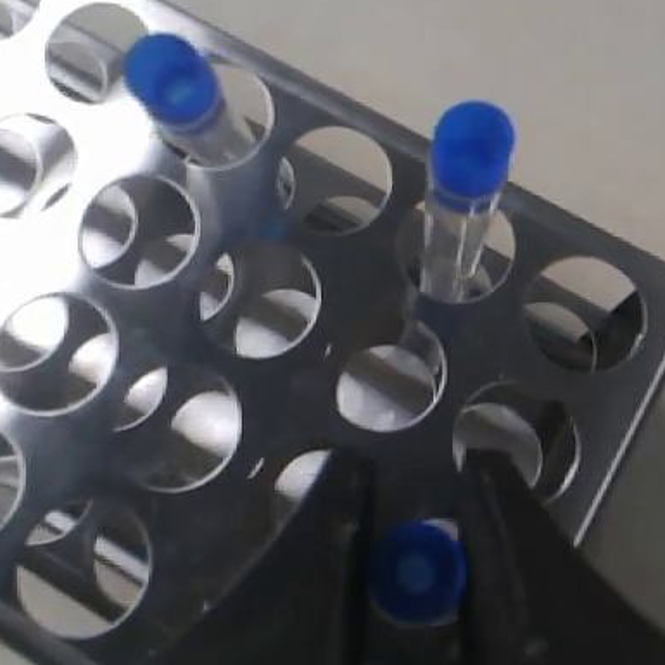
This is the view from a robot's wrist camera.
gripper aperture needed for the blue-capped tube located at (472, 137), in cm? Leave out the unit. 1.1
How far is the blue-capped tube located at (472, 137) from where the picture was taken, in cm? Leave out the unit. 12.1
